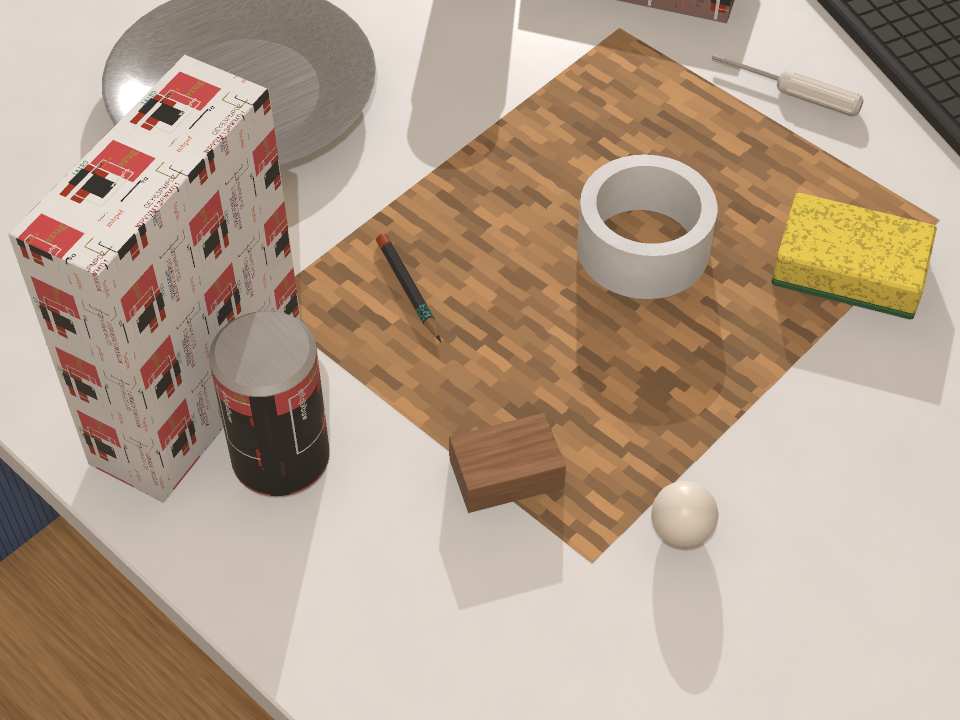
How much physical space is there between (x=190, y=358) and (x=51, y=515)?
1164mm

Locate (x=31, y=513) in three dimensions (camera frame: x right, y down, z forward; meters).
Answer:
(-0.577, 0.197, 2.049)

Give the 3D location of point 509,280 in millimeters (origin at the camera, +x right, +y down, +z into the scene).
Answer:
(22, -58, 1170)

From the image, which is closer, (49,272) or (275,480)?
(49,272)

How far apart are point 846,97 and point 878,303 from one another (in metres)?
0.20

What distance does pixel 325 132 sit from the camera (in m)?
1.24

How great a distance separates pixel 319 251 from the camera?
118.6cm

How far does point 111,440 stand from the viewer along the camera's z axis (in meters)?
1.02

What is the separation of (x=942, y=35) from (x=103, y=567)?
1261mm

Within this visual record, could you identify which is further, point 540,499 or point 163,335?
point 540,499

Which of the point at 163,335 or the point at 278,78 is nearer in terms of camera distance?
the point at 163,335

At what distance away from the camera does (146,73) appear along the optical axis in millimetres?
1285

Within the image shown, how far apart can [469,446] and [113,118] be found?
41.4 centimetres

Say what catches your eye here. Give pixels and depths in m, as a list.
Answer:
- pencil [407,284]: 1.155 m

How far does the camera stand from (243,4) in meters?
1.33

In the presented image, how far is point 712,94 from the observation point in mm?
1288

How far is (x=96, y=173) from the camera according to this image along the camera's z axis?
2.989 feet

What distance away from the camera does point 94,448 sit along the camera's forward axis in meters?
1.04
